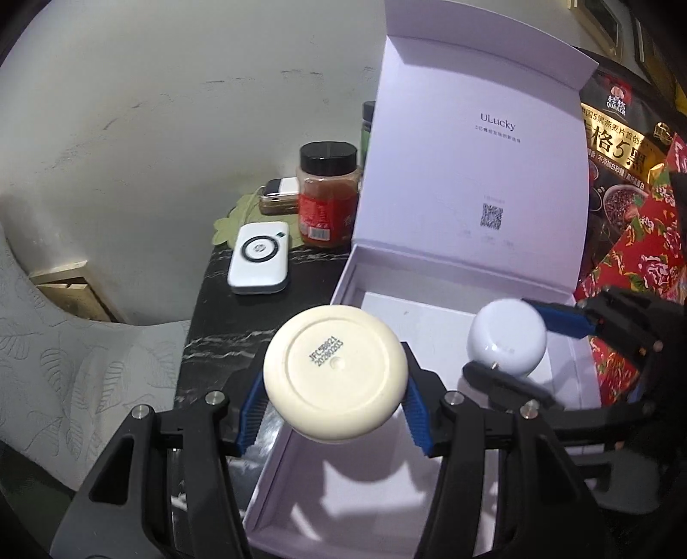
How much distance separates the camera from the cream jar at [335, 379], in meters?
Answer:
0.082
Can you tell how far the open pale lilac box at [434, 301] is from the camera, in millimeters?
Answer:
233
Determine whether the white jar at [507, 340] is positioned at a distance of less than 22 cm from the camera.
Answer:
Yes.
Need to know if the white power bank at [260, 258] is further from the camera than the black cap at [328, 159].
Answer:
Yes.
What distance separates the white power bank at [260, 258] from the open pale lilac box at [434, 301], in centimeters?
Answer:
17.6
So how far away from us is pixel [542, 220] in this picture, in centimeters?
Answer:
17.5
